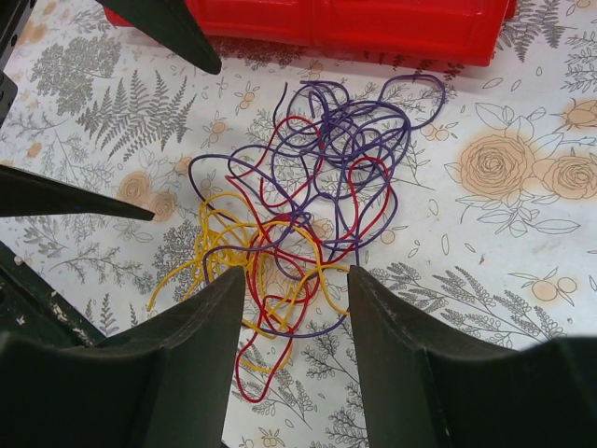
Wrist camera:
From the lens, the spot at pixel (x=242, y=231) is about 27 cm away.
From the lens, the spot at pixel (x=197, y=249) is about 28 cm away.
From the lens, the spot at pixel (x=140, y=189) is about 33 cm away.
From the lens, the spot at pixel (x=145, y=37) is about 39 cm away.
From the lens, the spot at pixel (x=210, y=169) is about 30 cm away.
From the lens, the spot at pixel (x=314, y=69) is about 29 cm away.
